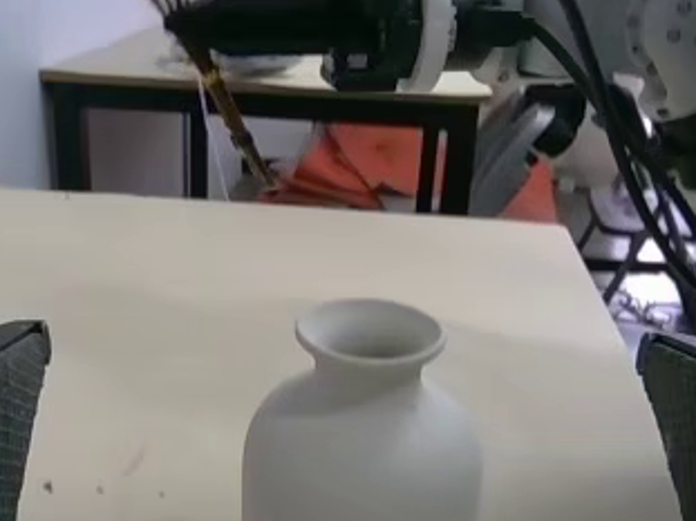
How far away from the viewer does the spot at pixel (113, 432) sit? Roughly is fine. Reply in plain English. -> The spot at pixel (113, 432) appears at a camera distance of 44 centimetres.
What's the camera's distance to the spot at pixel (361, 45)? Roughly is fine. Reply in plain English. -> From the lens, the spot at pixel (361, 45) is about 39 centimetres away.
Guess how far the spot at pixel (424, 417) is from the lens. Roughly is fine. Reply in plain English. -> The depth of the spot at pixel (424, 417) is 26 centimetres.
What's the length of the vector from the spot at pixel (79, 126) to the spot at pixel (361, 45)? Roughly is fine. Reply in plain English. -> distance from the spot at pixel (79, 126) to the spot at pixel (361, 45) is roughly 95 centimetres
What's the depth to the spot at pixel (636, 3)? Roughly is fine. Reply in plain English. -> The distance between the lens and the spot at pixel (636, 3) is 39 centimetres.
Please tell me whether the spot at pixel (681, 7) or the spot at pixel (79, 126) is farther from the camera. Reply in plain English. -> In terms of distance to the camera, between the spot at pixel (681, 7) and the spot at pixel (79, 126) the larger belongs to the spot at pixel (79, 126).
